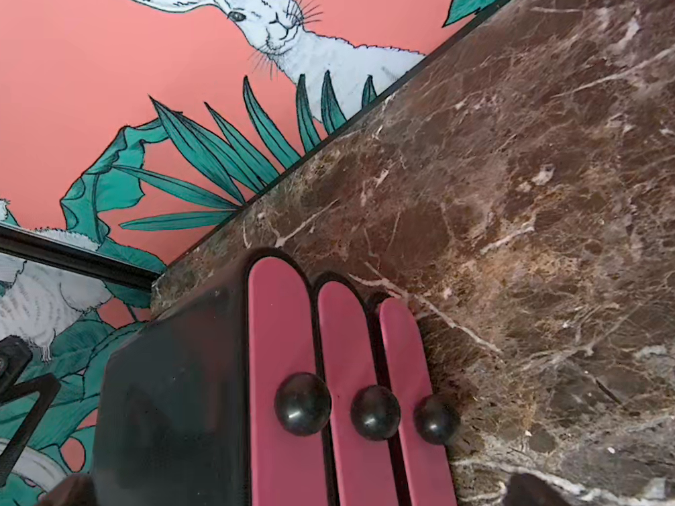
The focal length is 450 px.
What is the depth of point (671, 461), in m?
0.240
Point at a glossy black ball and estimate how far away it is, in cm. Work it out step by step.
Pixel: (303, 400)
Endpoints: (274, 404), (331, 404)
Apparent size = 331 - 274 = 57 px
True size ≈ 3.0 cm
Depth = focal length · true size / apparent size = 450 · 3.0 / 57 = 23.7 cm
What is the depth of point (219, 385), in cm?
24.1
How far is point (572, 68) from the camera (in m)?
0.345
